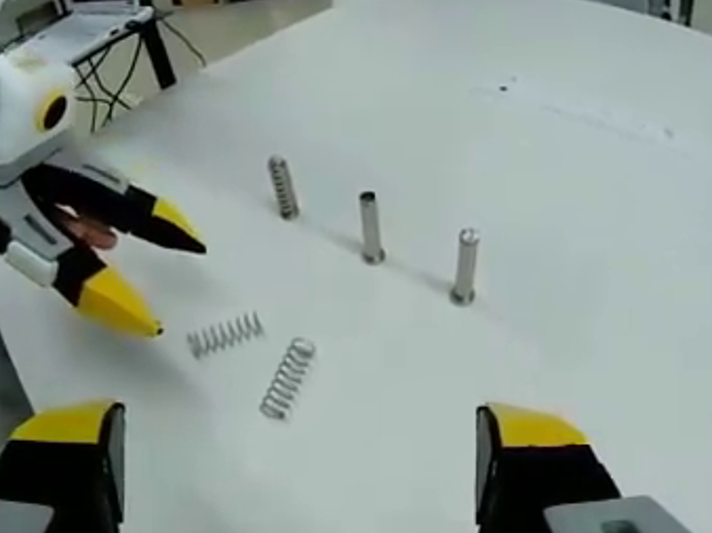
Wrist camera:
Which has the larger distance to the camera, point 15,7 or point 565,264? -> Point 15,7.
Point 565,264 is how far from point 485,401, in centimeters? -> Approx. 12.8 cm.
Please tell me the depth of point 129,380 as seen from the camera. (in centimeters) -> Approx. 27.5 cm.
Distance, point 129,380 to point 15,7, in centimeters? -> Approx. 609.1 cm.
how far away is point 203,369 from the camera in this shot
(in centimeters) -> Approx. 28.0 cm.
